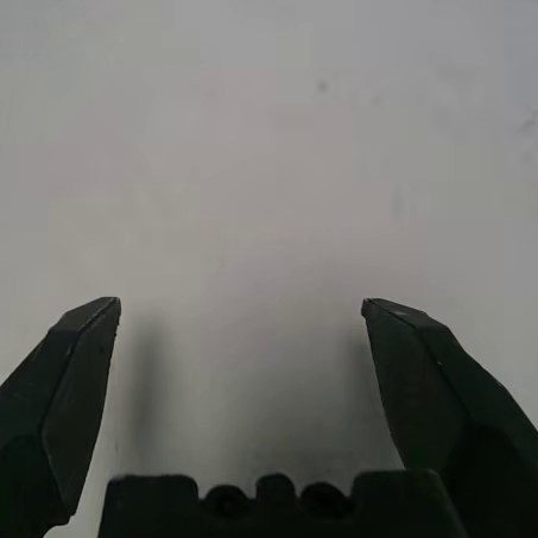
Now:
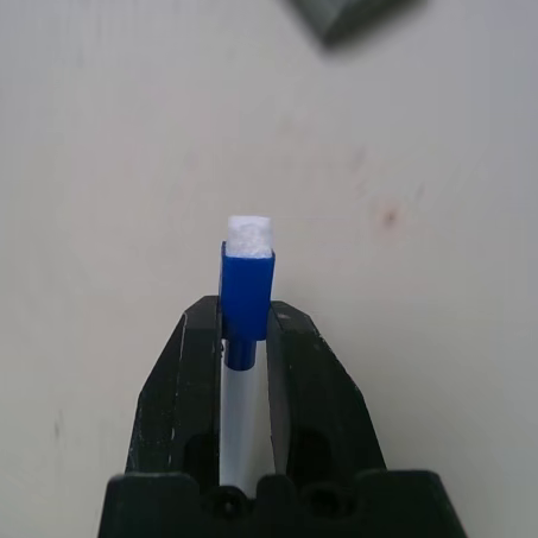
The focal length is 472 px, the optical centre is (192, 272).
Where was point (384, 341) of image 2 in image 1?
[510, 367]
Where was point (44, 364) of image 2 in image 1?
hidden
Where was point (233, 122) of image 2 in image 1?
[377, 70]
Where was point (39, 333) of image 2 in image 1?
[101, 291]
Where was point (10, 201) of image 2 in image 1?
[87, 121]
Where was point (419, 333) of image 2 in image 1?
out of view
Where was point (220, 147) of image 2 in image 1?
[356, 98]
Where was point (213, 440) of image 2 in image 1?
on the gripper
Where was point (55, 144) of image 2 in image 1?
[153, 58]
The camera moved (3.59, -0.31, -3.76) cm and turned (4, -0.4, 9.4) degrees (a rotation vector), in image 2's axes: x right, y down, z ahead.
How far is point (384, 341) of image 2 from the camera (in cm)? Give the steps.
Match in image 1: (510, 367)
Lens distortion: small
Corrected for the turn = (510, 367) rotated by (-4, 0.4, -9.4) degrees = (533, 347)
Disparity in x = 533 - 384 = 149 px
Pixels from centre = 533 - 192 = 341 px
Depth = (focal length * move right - pixels from centre * move ahead) / disparity = (472 * 3.59 - 341 * (-3.76)) / 149 = (1694.48 - (-1282.16)) / 149 = 2976.64 / 149 = 20.0 cm
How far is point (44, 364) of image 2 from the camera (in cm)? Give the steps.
Match in image 1: hidden, so can't triangulate
Depth by eye: about 19.1 cm
